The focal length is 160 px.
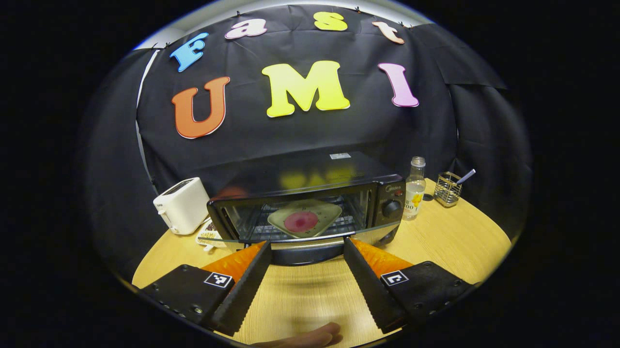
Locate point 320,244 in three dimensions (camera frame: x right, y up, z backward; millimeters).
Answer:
(13, -79, -145)

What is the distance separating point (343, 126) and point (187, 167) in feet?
2.295

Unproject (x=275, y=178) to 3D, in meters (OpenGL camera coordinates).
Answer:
(-0.059, -0.004, -0.274)

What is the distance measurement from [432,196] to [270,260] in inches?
21.09

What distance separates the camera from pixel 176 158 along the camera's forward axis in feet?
1.671

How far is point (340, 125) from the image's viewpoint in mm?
561

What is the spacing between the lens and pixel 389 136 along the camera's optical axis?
57.2 centimetres

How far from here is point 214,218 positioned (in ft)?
0.721

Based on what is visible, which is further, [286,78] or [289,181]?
[286,78]

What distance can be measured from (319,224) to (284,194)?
14.7cm

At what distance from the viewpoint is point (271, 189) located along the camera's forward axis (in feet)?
0.741

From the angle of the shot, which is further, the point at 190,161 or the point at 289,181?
the point at 190,161

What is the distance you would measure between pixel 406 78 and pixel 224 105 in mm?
836

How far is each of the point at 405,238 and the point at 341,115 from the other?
517 mm

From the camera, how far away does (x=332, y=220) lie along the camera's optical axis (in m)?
0.314

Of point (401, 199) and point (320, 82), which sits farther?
point (320, 82)

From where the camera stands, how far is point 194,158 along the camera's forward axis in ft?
1.748

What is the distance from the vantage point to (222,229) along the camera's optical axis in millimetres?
232

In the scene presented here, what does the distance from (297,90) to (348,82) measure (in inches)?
8.56

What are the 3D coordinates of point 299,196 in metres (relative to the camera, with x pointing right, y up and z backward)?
(-0.012, -0.031, -0.207)

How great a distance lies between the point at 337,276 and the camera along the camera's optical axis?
23.2 centimetres
